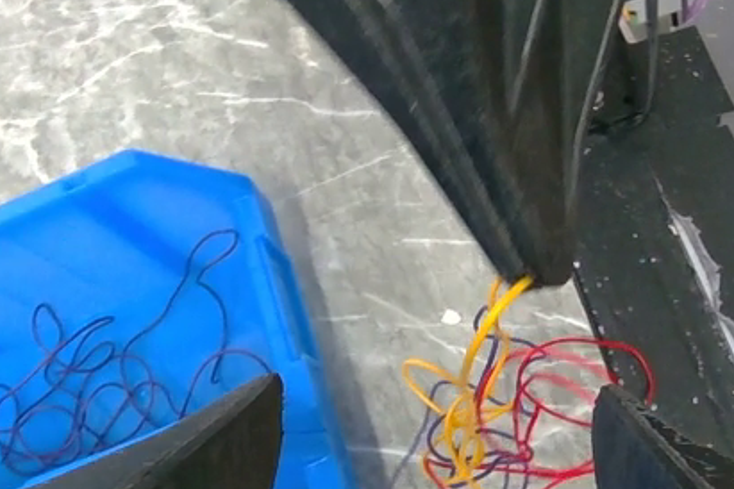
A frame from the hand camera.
(1) The blue bin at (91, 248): left or right of the hand?
Solution: Measured against the claw, the blue bin lies left.
(2) Distance of the blue bin from the lens (centimeters)?
Solution: The blue bin has a depth from the camera of 37.5 centimetres.
